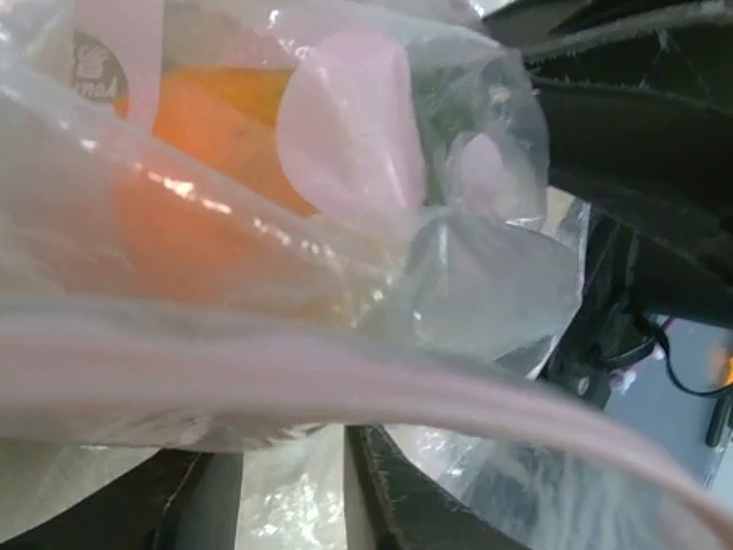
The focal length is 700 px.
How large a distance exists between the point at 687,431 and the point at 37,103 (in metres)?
0.64

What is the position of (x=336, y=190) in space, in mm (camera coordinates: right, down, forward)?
(-6, -15, 128)

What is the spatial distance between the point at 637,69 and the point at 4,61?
0.361ft

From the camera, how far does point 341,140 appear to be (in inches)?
5.04

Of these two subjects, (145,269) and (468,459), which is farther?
(468,459)

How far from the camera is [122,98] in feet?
0.40

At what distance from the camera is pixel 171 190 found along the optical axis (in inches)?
4.60

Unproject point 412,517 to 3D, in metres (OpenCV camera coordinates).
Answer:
(0.005, 0.030, 0.084)

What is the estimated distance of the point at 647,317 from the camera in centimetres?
39.2

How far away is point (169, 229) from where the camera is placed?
117 mm

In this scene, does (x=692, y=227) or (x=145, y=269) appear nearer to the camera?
(x=145, y=269)

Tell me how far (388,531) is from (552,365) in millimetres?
274

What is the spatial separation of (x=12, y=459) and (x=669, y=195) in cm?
14.3

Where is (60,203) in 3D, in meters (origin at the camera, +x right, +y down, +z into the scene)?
(-0.052, -0.012, 0.116)

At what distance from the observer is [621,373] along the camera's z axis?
42.9 cm

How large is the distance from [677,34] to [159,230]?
9.1 cm

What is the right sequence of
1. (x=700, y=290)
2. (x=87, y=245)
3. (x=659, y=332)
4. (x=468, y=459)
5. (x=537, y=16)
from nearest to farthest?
(x=87, y=245), (x=537, y=16), (x=468, y=459), (x=700, y=290), (x=659, y=332)

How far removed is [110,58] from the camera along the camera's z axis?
122 mm

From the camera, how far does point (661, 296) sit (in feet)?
1.18

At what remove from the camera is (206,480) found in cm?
10.8

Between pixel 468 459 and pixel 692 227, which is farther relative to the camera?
pixel 468 459

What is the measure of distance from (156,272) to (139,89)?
0.03 meters

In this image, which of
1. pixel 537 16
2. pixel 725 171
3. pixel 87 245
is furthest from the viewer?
pixel 537 16
